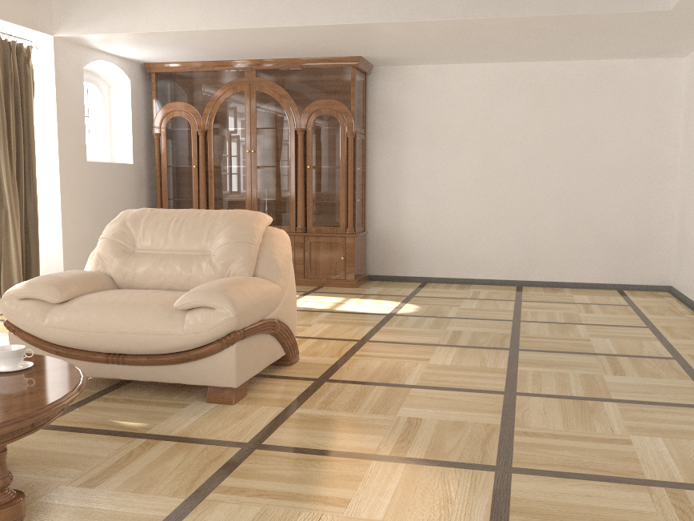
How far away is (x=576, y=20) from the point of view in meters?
5.37

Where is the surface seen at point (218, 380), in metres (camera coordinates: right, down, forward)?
(-0.62, 0.58, 3.42)

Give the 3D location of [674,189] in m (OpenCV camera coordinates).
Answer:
(3.26, -0.71, 6.96)

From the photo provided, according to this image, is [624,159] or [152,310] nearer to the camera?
[152,310]

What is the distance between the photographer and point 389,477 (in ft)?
8.36

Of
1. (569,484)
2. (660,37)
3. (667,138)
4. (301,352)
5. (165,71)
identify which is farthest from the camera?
(165,71)

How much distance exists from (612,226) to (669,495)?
5.15 m

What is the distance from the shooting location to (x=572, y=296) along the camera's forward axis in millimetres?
6739

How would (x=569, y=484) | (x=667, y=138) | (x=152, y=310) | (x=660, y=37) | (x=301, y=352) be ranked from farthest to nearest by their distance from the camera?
(x=667, y=138) → (x=660, y=37) → (x=301, y=352) → (x=152, y=310) → (x=569, y=484)

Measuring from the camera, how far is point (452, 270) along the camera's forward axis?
24.9 feet

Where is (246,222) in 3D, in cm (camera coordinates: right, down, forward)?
(-56, -21, 402)

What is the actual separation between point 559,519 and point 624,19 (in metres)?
4.31

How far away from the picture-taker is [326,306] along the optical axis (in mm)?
6121

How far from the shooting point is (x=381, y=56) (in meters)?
7.00

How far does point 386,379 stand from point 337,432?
862 millimetres

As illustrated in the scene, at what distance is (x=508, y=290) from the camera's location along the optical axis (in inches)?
279

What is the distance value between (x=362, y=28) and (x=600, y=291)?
138 inches

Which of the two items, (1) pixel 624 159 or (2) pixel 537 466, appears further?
(1) pixel 624 159

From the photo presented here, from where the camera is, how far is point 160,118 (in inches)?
301

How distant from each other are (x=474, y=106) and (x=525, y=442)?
5.09 meters

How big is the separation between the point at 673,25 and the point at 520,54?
5.24 feet

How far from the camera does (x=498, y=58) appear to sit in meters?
6.99

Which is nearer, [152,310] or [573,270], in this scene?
[152,310]
